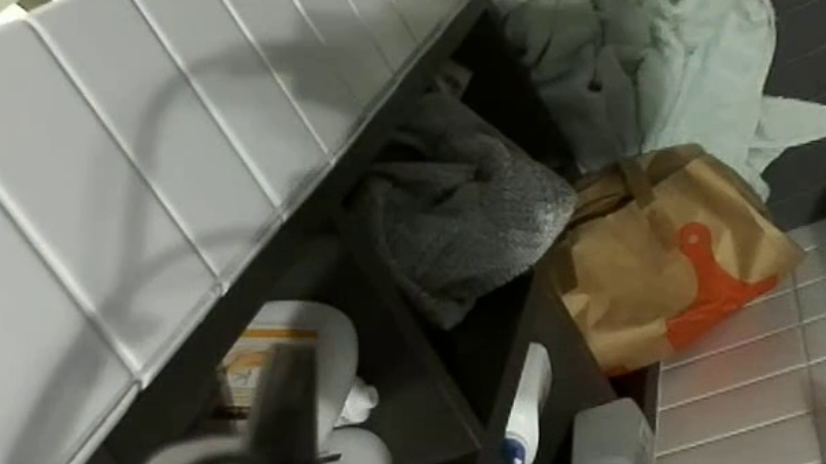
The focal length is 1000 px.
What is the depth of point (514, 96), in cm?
110.1
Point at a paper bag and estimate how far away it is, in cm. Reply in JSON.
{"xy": [673, 251], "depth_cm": 94.1}
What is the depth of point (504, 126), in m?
1.093
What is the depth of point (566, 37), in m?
1.083
